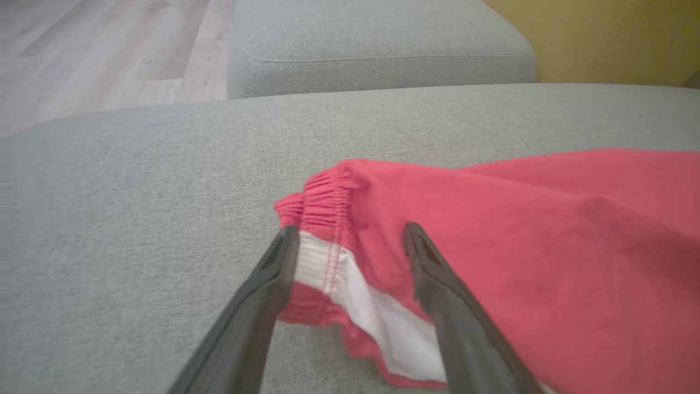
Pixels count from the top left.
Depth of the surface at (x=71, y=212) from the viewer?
16.8 centimetres
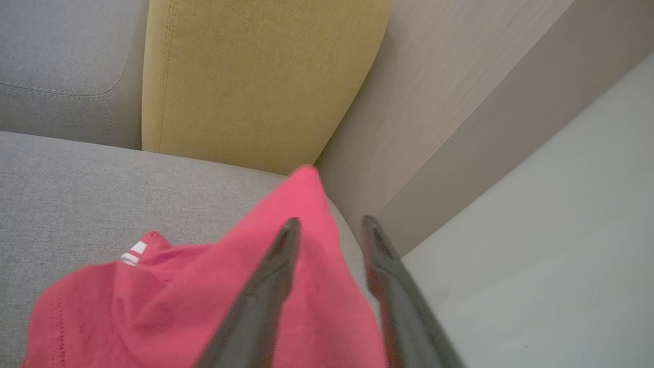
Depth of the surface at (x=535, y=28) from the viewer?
25.1 centimetres
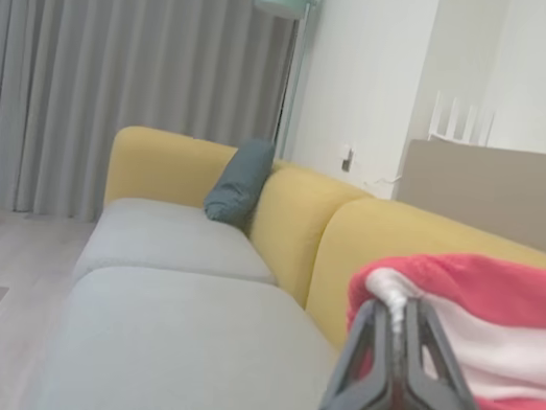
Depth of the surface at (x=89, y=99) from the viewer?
351.2 centimetres
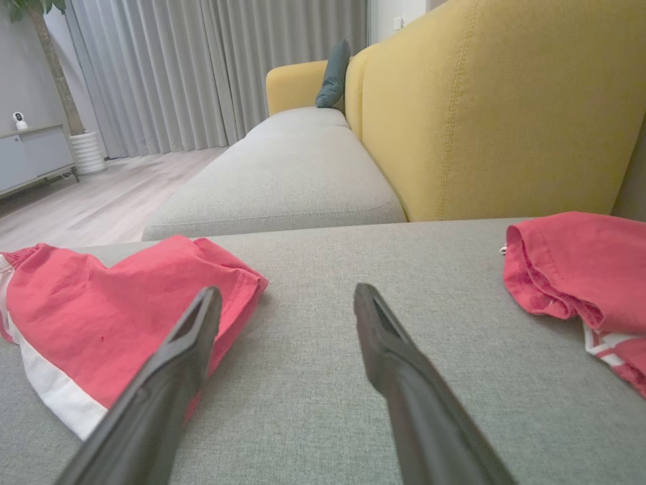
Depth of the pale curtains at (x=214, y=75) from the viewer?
349.9 centimetres
